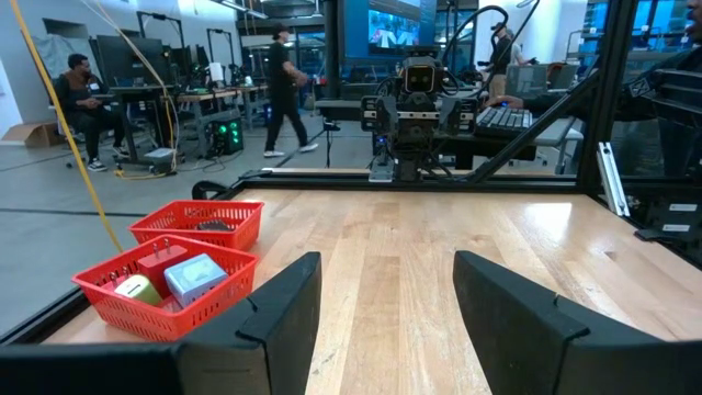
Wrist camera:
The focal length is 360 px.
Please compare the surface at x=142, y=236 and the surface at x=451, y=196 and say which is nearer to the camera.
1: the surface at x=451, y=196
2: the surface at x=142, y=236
2
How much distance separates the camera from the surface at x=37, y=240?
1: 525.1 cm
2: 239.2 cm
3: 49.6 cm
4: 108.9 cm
2
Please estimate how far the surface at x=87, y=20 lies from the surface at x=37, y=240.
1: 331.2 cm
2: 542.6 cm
1
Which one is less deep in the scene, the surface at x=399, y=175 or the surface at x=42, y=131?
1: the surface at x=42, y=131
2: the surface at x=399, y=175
2
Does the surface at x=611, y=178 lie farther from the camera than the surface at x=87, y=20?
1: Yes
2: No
2
